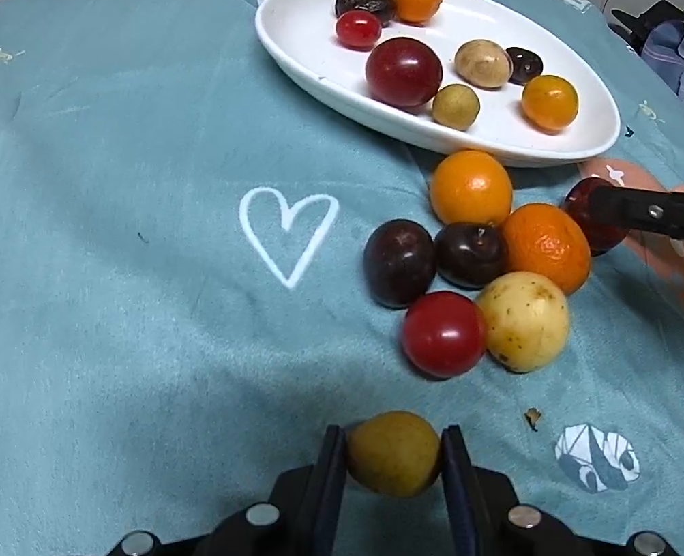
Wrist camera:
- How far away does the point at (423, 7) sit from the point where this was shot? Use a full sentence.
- The range from the camera to the point at (423, 7) is 28.2 centimetres.
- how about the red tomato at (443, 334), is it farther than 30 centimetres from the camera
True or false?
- False
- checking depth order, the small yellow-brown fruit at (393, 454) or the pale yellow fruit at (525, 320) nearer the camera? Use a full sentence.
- In this photo, of the small yellow-brown fruit at (393, 454) and the pale yellow fruit at (525, 320), the one closer to the camera is the small yellow-brown fruit.
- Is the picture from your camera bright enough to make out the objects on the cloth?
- Yes, it's bright enough.
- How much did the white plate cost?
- I can't tell from the photo.
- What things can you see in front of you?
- I can see assorted round fruits, a white plate, a blue-green cloth with a white heart on it, and black gripper jaws.
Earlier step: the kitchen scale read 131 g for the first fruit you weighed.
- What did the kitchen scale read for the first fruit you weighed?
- 131 g
